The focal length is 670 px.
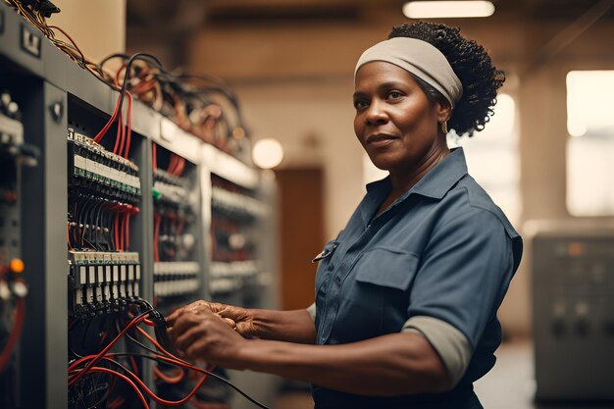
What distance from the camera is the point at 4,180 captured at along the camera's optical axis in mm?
1337

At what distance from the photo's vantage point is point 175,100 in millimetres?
2764

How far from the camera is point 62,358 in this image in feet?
4.70

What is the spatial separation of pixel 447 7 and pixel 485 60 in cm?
457

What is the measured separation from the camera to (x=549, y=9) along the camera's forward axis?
7227 millimetres

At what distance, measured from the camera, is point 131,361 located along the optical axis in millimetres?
2039

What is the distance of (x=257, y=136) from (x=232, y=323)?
660cm

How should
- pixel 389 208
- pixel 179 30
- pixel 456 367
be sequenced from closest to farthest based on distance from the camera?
pixel 456 367, pixel 389 208, pixel 179 30

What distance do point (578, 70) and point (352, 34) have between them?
2.60m

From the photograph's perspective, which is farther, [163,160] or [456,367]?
[163,160]

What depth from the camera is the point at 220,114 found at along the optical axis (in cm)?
350

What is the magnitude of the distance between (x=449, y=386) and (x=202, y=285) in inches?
71.5

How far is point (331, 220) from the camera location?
8.19 m

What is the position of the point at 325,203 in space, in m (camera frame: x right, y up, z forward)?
(0.23, 0.01, 8.28)

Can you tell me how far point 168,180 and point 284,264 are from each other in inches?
236

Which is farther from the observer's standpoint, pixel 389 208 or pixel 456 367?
pixel 389 208

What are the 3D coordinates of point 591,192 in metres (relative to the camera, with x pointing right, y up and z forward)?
(3.19, 0.13, 7.45)

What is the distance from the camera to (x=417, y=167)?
152cm

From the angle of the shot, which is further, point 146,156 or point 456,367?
point 146,156

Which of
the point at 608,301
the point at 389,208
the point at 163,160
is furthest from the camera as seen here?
the point at 608,301

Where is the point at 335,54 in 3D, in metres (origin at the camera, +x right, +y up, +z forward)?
(0.34, 1.74, 7.72)

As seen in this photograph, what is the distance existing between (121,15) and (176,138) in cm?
76

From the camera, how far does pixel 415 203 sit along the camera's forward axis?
4.68 ft
